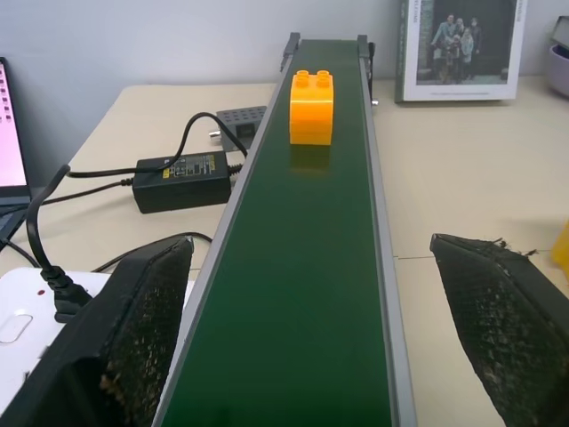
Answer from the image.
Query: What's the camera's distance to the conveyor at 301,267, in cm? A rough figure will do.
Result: Its depth is about 19 centimetres.
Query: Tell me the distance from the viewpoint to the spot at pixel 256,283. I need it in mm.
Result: I'd estimate 180 millimetres.
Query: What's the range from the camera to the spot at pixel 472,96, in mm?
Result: Its depth is about 520 millimetres.
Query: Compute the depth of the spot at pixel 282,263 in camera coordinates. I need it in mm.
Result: The camera is 190 millimetres from the spot at pixel 282,263.
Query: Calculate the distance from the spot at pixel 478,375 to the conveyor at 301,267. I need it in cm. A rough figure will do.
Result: Straight line: 11 centimetres.
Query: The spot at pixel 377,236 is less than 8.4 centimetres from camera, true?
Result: no
